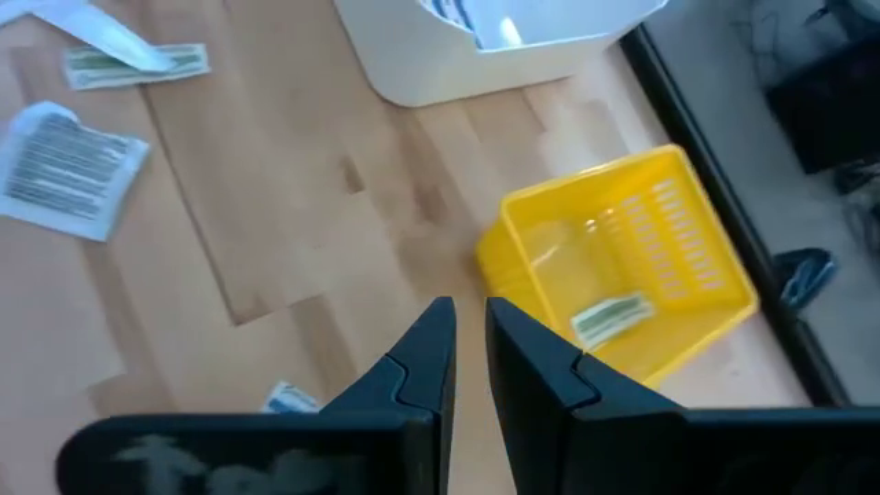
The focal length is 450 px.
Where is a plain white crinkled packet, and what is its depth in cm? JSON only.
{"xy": [72, 164], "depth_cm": 19.2}
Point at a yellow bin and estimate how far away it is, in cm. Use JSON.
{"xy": [607, 234], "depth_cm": 31.3}
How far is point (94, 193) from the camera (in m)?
0.193
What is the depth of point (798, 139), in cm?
215.2
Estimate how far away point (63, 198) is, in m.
0.189
